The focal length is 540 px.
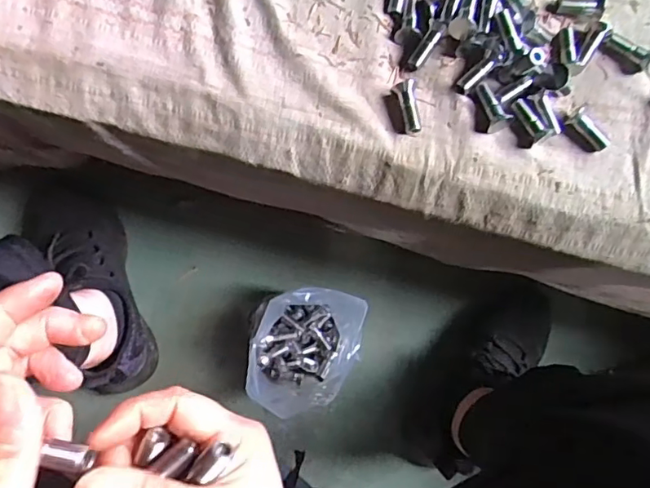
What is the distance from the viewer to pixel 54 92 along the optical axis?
0.377 meters

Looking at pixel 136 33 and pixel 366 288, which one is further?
pixel 366 288

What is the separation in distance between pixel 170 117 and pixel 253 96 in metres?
0.061

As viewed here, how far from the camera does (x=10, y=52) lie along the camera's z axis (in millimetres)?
368

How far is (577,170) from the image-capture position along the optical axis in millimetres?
396

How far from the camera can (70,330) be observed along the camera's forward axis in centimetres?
23.6

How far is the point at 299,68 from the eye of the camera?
0.383 meters

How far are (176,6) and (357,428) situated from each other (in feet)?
1.587

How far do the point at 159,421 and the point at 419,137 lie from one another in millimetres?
253

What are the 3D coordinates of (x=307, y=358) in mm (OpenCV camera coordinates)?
(-19, 126, 595)

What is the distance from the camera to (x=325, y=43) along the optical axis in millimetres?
392

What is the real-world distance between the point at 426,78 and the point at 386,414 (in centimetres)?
41.0

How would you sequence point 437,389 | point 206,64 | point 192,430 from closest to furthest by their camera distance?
point 192,430 → point 206,64 → point 437,389

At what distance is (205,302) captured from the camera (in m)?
0.645

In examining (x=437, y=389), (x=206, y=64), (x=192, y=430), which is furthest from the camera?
(x=437, y=389)

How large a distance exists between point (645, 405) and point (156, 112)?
35.3 centimetres

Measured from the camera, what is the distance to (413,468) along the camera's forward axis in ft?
2.039

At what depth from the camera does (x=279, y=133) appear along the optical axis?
378 millimetres

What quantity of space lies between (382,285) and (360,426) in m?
0.170

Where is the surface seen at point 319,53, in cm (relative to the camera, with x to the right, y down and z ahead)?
(-0.4, -13.7, 38.9)

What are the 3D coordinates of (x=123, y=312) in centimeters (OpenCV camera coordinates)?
(-20.8, 7.0, 56.7)

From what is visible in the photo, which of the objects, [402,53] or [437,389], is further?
[437,389]
